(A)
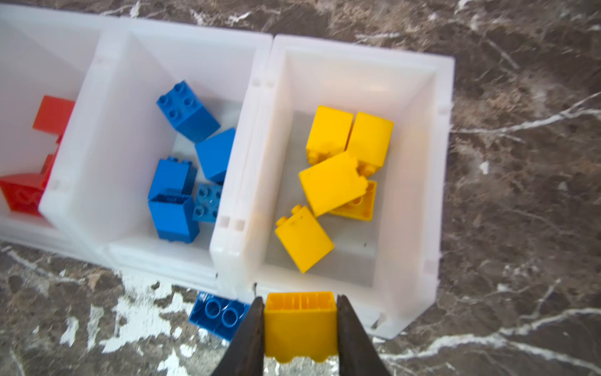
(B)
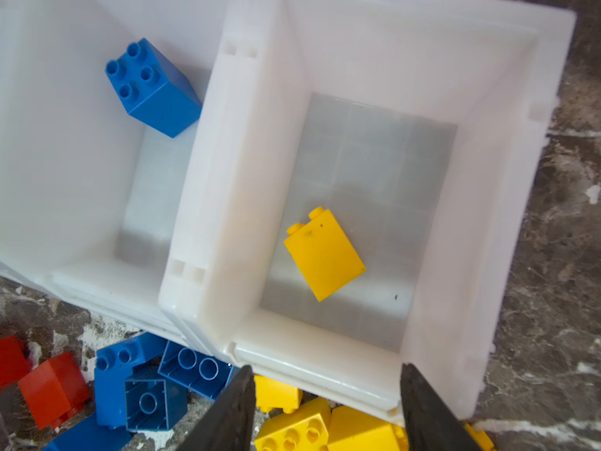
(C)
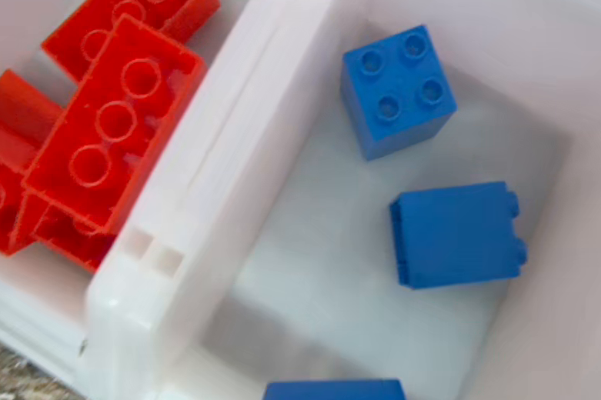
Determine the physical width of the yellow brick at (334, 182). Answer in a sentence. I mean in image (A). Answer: A gripper closing on the yellow brick at (334, 182) needs an opening of about 0.039 metres.
